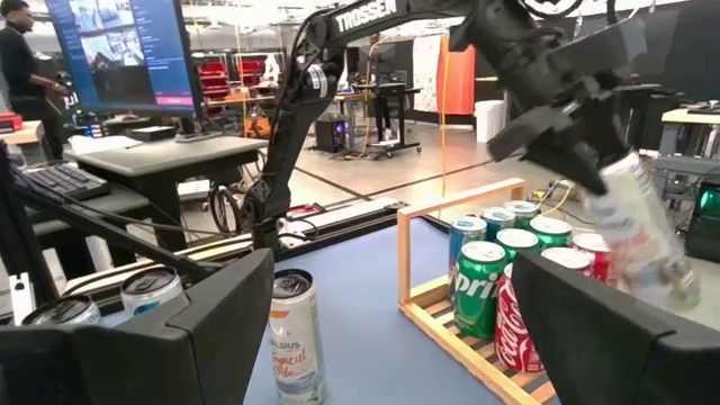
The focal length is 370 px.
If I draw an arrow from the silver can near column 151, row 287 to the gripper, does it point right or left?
Right.

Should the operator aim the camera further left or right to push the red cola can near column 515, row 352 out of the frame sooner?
Left.

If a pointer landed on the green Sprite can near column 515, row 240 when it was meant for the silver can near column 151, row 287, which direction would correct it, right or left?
Left.

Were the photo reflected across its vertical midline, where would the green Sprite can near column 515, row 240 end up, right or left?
Left.

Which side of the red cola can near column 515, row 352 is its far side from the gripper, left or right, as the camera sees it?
Right.

